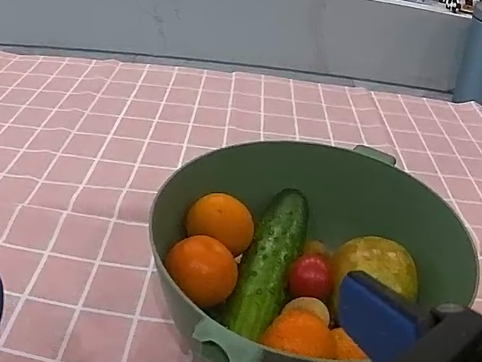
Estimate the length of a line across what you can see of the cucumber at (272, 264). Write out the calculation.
Actual size: about 2.8 cm
Opposite edges: (246, 254), (288, 270)
Size in the image = sqrt((288 - 246)^2 + (270 - 254)^2) = 45 px
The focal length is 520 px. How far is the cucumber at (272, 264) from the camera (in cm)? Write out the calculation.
Distance from the camera = focal length * actual size / size in the image = 520 * 2.8 / 45 = 32.4 cm
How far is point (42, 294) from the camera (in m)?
0.335
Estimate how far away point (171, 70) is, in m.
0.690
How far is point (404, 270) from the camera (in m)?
0.280
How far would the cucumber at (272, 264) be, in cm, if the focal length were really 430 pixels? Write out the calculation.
Distance from the camera = focal length * actual size / size in the image = 430 * 2.8 / 45 = 26.8 cm
